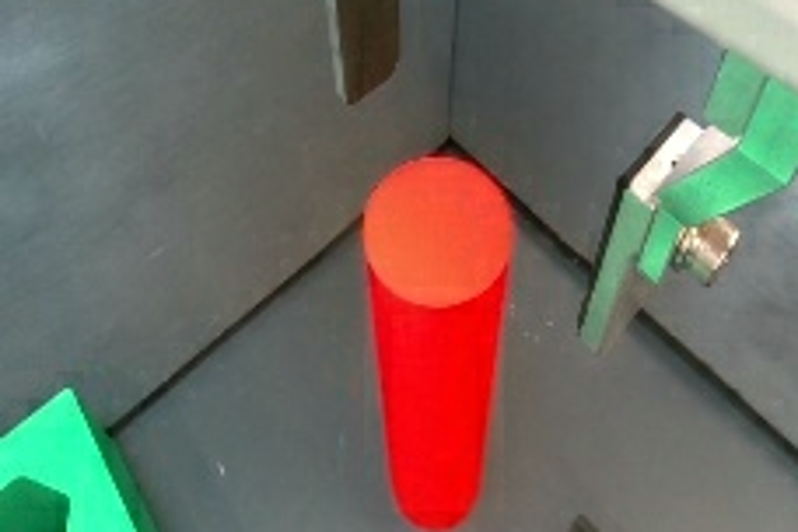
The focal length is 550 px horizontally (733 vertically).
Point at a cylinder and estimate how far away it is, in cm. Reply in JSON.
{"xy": [435, 232], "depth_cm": 18.0}
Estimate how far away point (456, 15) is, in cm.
40.4
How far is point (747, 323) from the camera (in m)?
0.310
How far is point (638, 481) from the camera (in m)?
0.298
